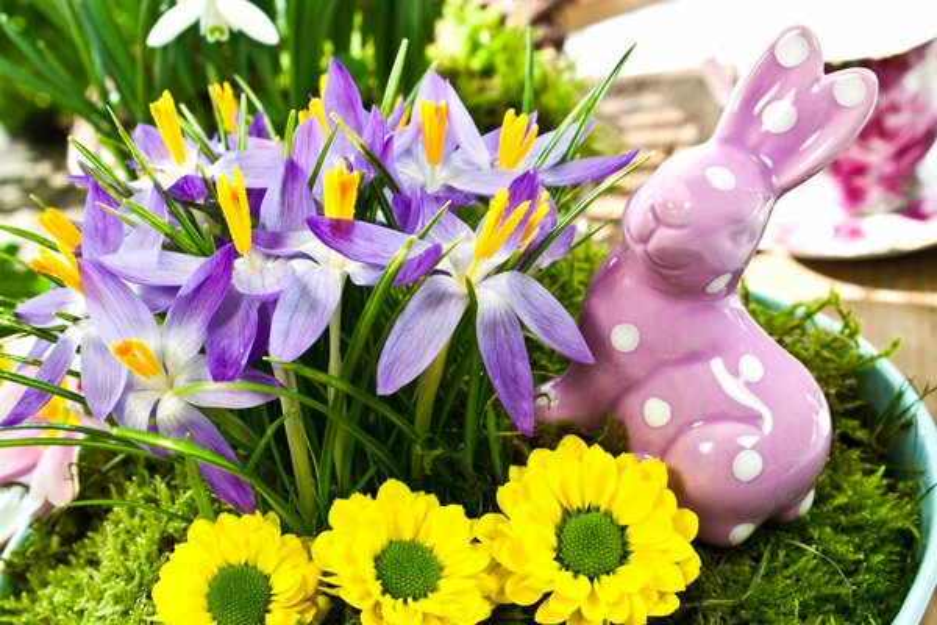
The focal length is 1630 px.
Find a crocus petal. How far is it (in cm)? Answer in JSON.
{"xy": [506, 358], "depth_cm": 37.9}
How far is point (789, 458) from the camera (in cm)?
40.1
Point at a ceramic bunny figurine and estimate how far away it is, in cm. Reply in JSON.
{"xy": [701, 313], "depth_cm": 40.8}
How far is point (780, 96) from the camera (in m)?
0.389
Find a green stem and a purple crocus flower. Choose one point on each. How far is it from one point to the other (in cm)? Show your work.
Green stem: pixel (334, 374), depth ≈ 39.5 cm
Purple crocus flower: pixel (489, 292), depth ≈ 38.2 cm
Offset in the image plane ≈ 4.2 cm
Depth offset = 39.5 - 38.2 = 1.3 cm
Distance = √(offset in the image plane² + depth offset²) = √(4.2² + 1.3²) = 4.4 cm
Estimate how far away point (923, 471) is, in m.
0.454
